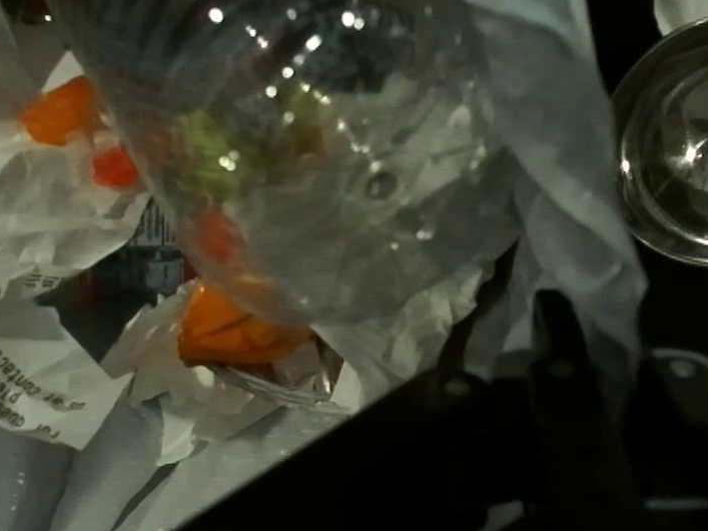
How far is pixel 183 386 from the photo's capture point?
262 millimetres

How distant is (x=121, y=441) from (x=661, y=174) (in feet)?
0.889

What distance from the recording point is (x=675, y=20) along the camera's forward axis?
0.352 m

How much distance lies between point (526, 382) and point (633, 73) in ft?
0.806

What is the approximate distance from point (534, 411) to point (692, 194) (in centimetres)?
28.6

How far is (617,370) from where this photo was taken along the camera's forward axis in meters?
0.133

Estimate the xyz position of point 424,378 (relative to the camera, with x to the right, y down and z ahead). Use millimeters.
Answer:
(12, 19, 122)

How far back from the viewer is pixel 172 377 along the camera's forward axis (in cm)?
26.2

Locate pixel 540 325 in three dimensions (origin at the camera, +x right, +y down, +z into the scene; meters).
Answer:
(0.039, 0.013, 0.149)

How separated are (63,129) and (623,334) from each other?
0.183m

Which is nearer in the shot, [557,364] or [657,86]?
[557,364]

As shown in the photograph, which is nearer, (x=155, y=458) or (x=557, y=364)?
(x=557, y=364)

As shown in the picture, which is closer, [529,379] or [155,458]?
[529,379]

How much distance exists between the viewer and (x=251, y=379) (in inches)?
9.89

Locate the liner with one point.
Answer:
(567, 152)

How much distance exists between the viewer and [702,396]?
0.374ft

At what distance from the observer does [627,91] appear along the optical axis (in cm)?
33.2

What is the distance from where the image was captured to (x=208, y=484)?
9.67 inches

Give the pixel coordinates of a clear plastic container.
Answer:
(334,132)
